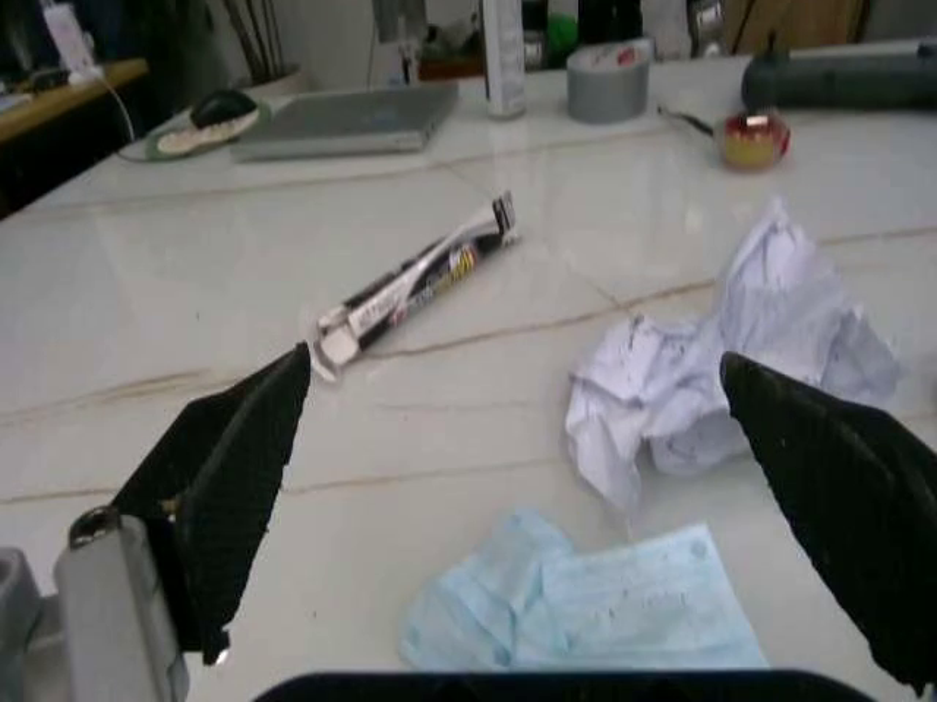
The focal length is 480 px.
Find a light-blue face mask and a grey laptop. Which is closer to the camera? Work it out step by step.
Light-blue face mask: at (524, 606), depth ≈ 21.2 cm
Grey laptop: at (398, 117), depth ≈ 65.5 cm
Compare the depths: 21.2 < 65.5
Closer: light-blue face mask
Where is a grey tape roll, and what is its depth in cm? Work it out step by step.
Location: (606, 73)
Endpoints: (568, 83), (647, 80)
Apparent size = √((647 - 568)² + (83 - 80)²) = 79 px
Real size ≈ 9.4 cm
Distance = focal length × real size / apparent size = 480 × 9.4 / 79 = 57.1 cm
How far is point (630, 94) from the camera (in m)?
0.573
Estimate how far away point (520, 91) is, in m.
0.631
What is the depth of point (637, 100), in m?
0.578
